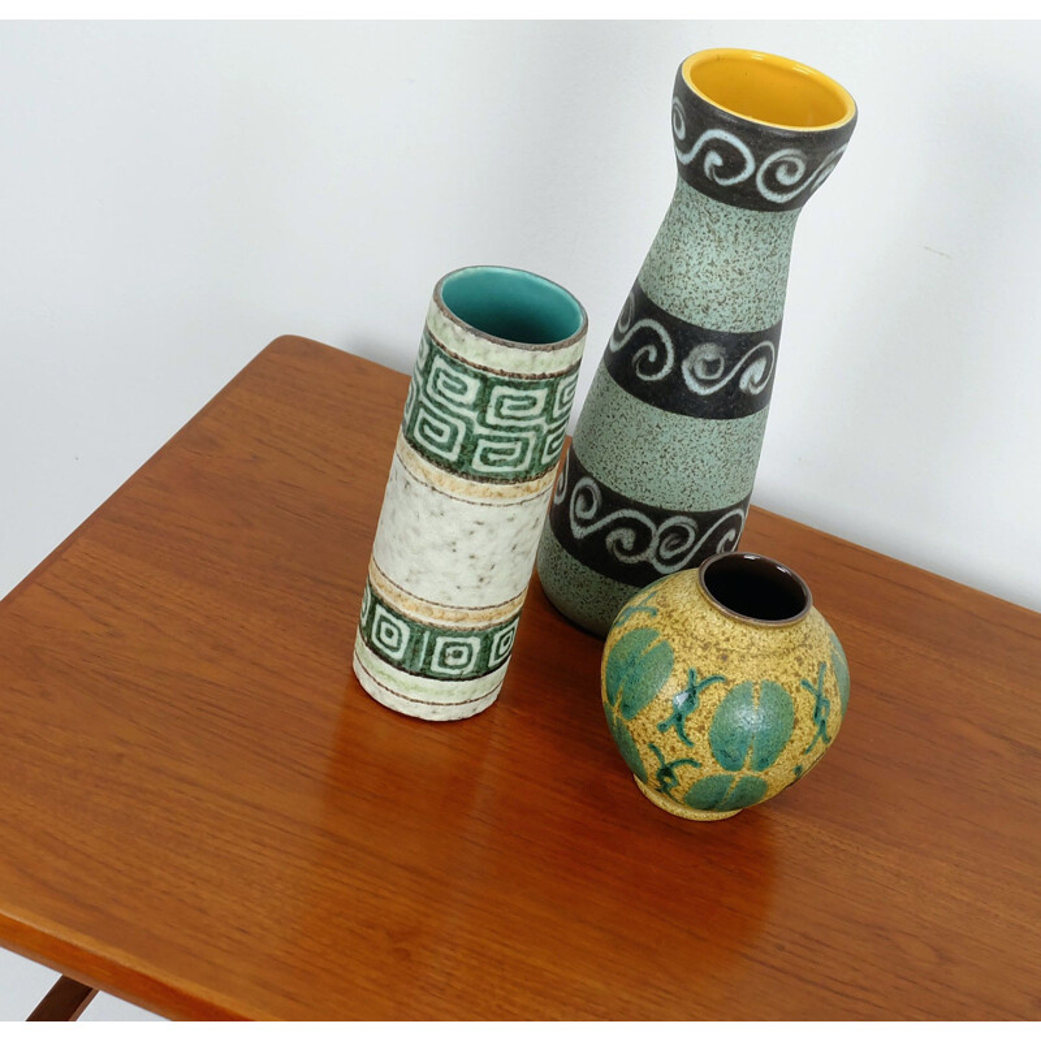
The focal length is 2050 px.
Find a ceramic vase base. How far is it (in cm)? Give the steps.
Position in the image: (419, 704)
Edges: (358, 681), (483, 711)
Apparent span = sqrt((483 - 358)^2 + (711 - 681)^2) = 129 px
Real span: about 6.2 cm
Distance = focal length * real span / apparent span = 2050 * 6.2 / 129 = 98.5 cm
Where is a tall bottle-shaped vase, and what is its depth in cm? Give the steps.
Position in the image: (694, 340)
Edges: (595, 631), (787, 59)
Apparent span = sqrt((787 - 595)^2 + (631 - 59)^2) = 603 px
Real span: about 28.9 cm
Distance = focal length * real span / apparent span = 2050 * 28.9 / 603 = 98.3 cm
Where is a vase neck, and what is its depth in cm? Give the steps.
Position in the image: (748, 129)
Edges: (673, 108), (845, 148)
Apparent span = sqrt((845 - 673)^2 + (148 - 108)^2) = 177 px
Real span: about 8.0 cm
Distance = focal length * real span / apparent span = 2050 * 8.0 / 177 = 92.7 cm
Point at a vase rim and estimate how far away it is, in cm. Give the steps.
Position in the image: (764, 85)
Edges: (679, 67), (855, 112)
Apparent span = sqrt((855 - 679)^2 + (112 - 67)^2) = 182 px
Real span: about 8.7 cm
Distance = focal length * real span / apparent span = 2050 * 8.7 / 182 = 98.0 cm
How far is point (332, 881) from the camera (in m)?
0.909
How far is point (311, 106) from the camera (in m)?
1.191
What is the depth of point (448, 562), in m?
0.940
